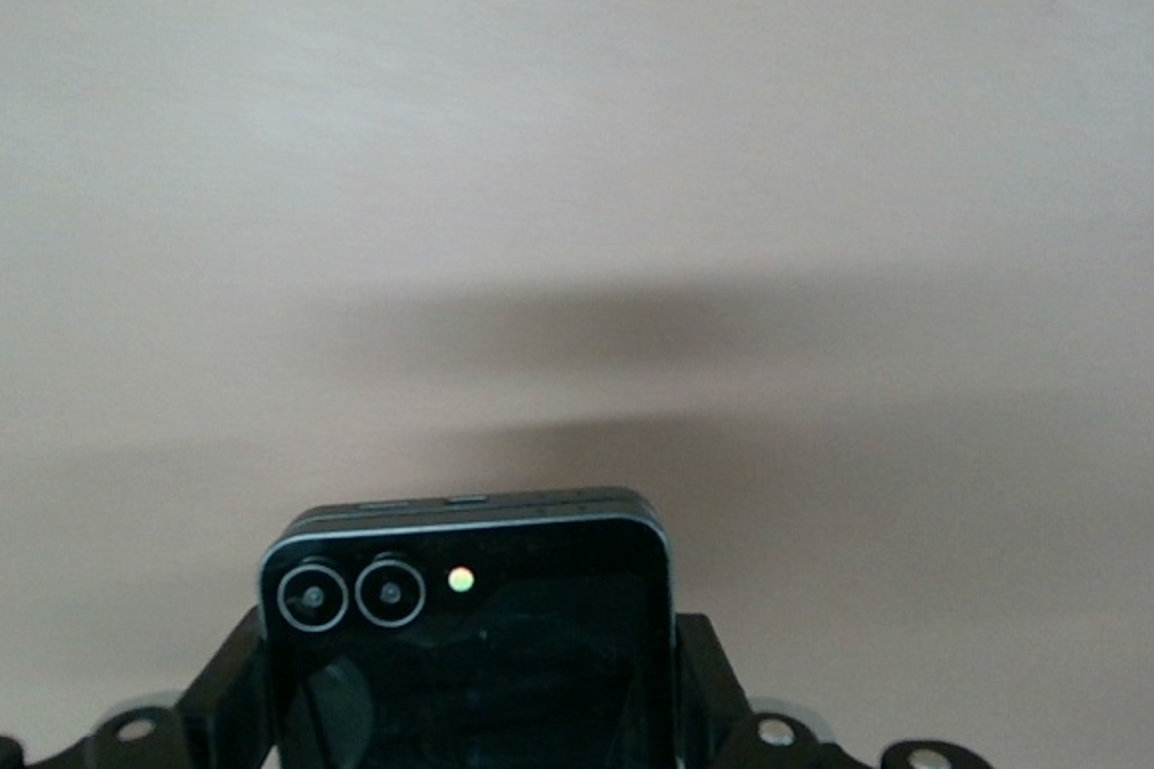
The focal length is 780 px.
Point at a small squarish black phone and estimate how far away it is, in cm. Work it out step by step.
Location: (471, 646)
Endpoints: (269, 660), (671, 650)
Size in the image = √((671 − 269)² + (660 − 650)²) = 402 px
True size ≈ 6.9 cm
Distance = focal length × true size / size in the image = 780 × 6.9 / 402 = 13.4 cm
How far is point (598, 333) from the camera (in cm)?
27.0
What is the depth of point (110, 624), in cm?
29.2
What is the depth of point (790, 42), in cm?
25.0
